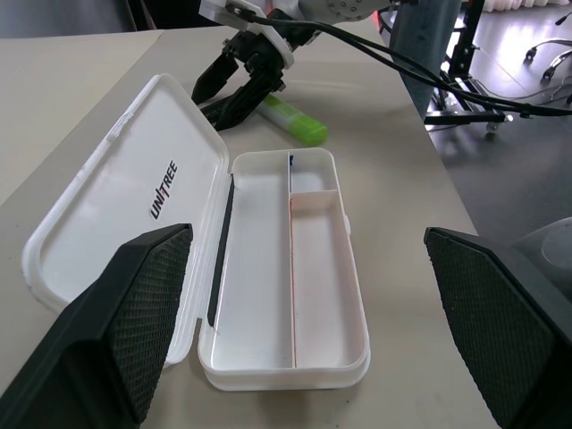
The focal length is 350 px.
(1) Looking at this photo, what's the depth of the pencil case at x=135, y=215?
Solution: around 7.1 in
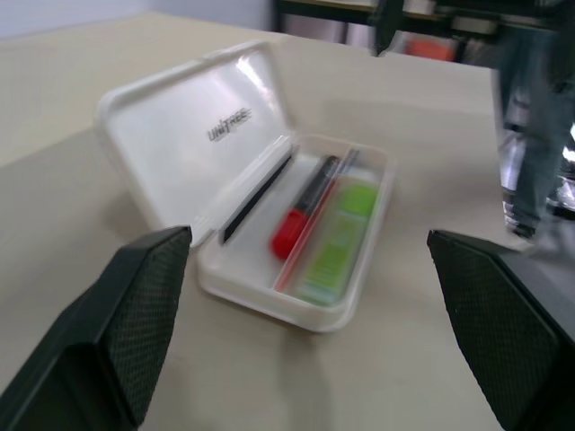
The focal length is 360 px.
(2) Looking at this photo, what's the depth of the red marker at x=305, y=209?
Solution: around 9.3 in
